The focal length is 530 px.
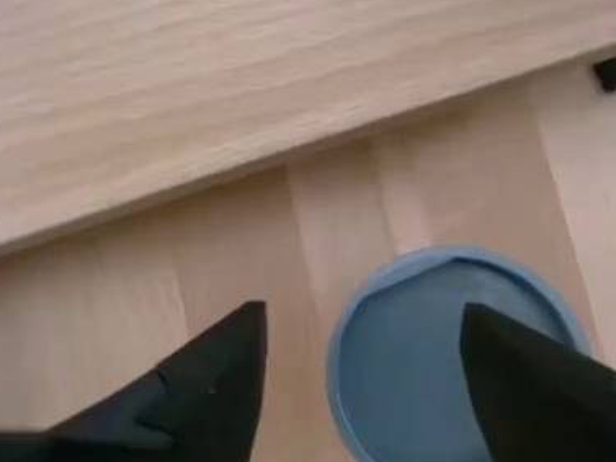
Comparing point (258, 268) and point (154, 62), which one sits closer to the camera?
point (154, 62)

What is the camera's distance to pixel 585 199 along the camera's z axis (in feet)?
0.606

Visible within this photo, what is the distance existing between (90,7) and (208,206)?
0.245ft

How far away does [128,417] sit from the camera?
61mm

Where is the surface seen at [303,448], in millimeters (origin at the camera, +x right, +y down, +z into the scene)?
(-2, 76, 183)

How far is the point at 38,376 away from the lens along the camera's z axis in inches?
7.78

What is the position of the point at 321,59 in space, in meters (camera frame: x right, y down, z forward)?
(0.004, -0.050, 0.157)

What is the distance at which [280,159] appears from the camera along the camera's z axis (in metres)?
0.160

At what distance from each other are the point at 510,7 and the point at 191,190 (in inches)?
4.21

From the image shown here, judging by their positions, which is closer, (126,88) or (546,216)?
(126,88)

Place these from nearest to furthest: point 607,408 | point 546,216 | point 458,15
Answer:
point 607,408, point 458,15, point 546,216

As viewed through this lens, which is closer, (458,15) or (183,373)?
(183,373)

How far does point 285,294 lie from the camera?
19.2cm

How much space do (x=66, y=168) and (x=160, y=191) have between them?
30 mm

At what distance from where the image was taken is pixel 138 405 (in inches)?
2.49

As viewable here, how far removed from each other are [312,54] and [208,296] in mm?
92

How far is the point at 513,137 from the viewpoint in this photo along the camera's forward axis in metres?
0.191

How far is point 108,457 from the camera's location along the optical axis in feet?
0.138

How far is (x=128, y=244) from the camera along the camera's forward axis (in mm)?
201

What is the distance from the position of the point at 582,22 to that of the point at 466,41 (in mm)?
33

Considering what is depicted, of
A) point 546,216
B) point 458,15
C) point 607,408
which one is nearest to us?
point 607,408

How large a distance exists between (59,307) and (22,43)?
93mm

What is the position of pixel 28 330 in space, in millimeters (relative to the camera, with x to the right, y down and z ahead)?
(-105, 38, 201)
